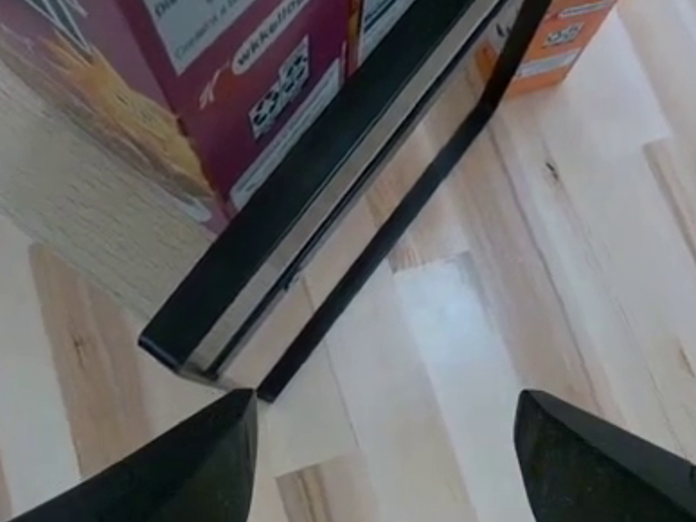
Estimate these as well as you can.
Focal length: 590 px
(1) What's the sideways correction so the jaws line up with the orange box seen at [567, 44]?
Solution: right 104 millimeters
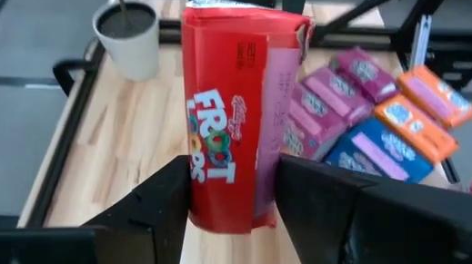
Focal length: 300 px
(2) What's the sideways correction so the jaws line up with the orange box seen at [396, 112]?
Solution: right 181 millimeters
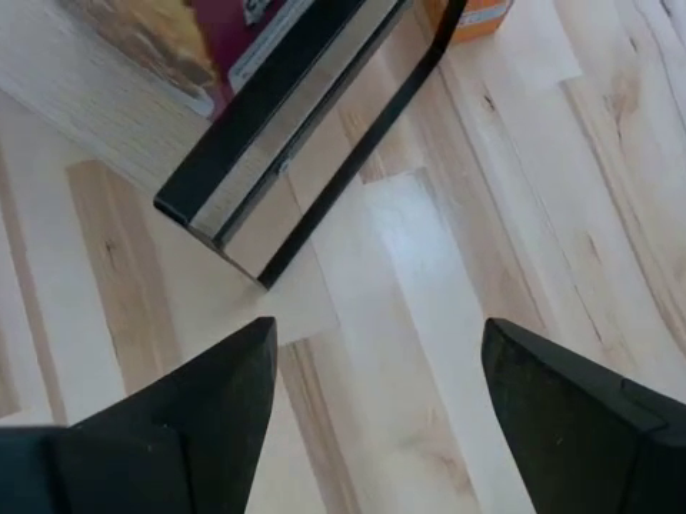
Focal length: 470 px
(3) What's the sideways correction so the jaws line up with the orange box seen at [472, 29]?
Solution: right 78 millimeters
